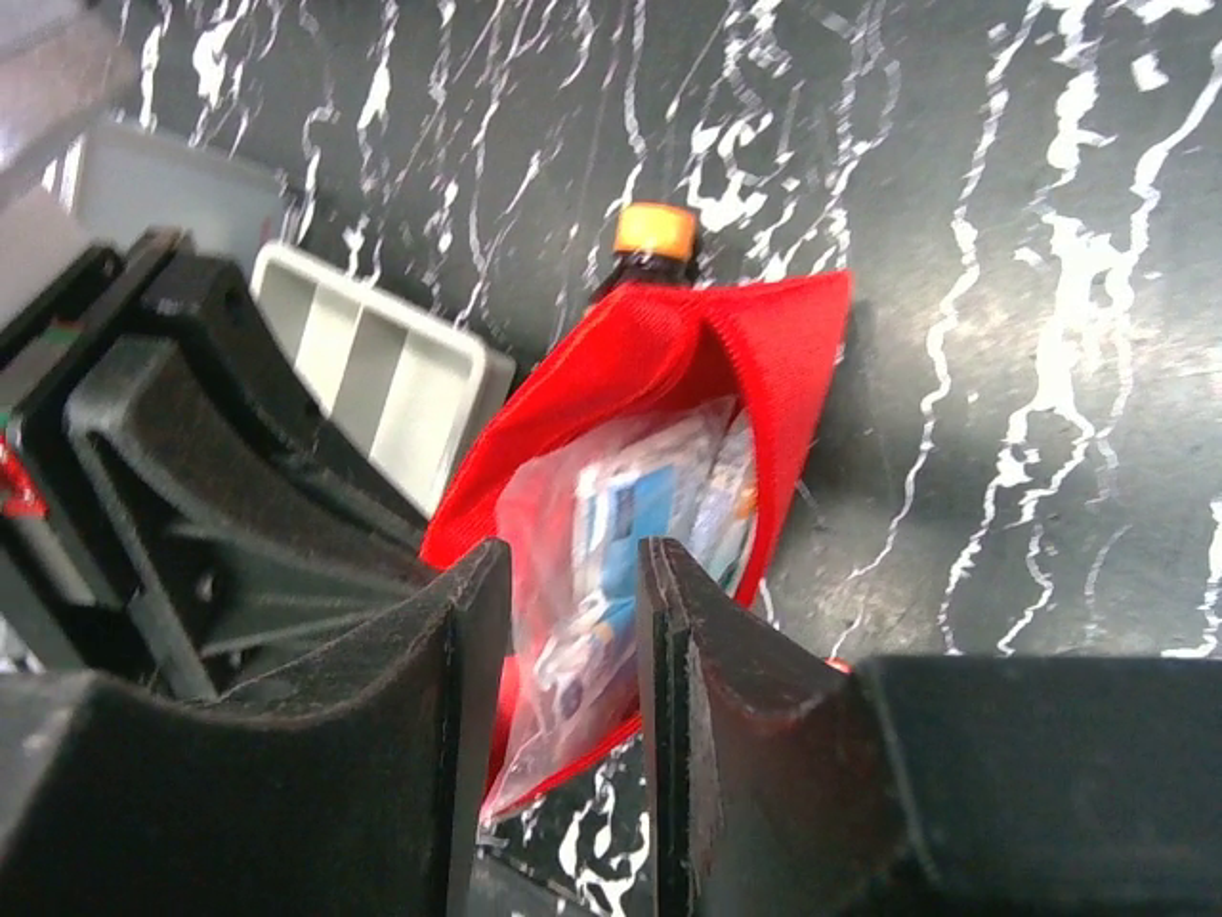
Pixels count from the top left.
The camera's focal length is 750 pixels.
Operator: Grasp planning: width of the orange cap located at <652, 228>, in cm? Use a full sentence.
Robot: The physical width of the orange cap located at <652, 228> comes out to 1.7 centimetres.
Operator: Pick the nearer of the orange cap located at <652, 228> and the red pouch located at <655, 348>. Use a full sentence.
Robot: Comparing the orange cap located at <652, 228> and the red pouch located at <655, 348>, the smaller distance from the camera belongs to the red pouch.
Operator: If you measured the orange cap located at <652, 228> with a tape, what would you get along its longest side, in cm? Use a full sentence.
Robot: At its longest, the orange cap located at <652, 228> measures roughly 2.9 centimetres.
